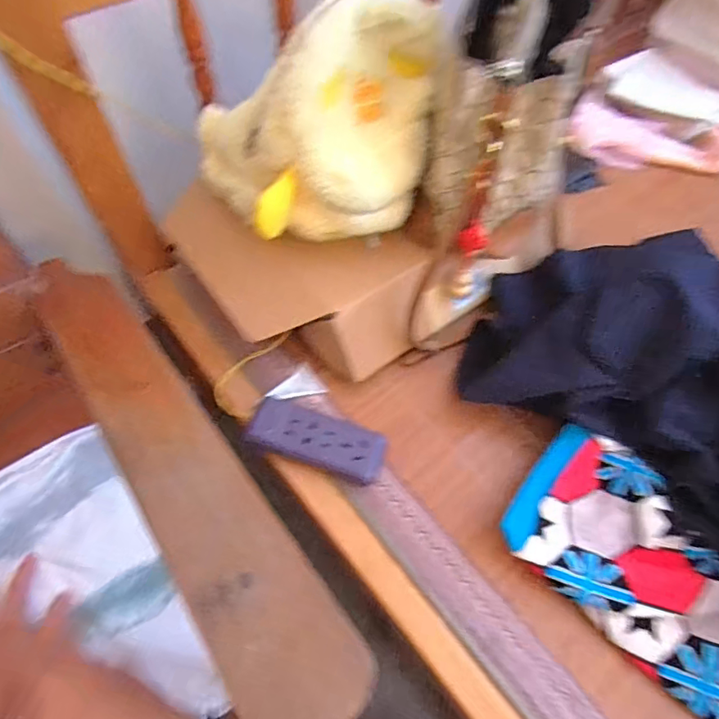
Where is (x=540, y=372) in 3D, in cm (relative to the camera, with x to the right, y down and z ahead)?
(18.2, 1.3, 48.9)

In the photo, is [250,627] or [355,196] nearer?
[250,627]

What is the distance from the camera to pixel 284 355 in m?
0.549

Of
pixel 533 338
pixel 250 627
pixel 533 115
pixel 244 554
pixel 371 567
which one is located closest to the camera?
pixel 250 627

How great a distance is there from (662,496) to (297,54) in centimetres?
49.1

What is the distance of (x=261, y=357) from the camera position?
54.7cm

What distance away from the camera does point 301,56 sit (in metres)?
0.403

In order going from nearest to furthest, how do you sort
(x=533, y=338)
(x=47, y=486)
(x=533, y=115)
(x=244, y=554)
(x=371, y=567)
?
1. (x=244, y=554)
2. (x=533, y=115)
3. (x=371, y=567)
4. (x=533, y=338)
5. (x=47, y=486)

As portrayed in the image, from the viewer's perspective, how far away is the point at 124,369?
1.276 feet

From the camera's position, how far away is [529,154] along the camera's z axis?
0.422m

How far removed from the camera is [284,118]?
1.348ft

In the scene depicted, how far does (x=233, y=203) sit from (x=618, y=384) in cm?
42.1

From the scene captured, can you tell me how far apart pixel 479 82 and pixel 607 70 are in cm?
57.1

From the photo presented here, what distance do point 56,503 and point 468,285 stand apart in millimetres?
525

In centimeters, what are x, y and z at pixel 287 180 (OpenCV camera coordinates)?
(-6.5, -16.1, 44.0)

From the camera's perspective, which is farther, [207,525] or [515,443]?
[515,443]

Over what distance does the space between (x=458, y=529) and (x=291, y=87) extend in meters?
0.418

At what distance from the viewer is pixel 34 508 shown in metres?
0.544

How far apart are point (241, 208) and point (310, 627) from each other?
398mm

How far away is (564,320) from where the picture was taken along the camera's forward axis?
483 millimetres

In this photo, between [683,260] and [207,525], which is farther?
[683,260]

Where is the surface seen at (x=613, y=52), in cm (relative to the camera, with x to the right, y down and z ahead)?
(48.3, -58.3, 92.2)

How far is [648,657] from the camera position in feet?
1.288
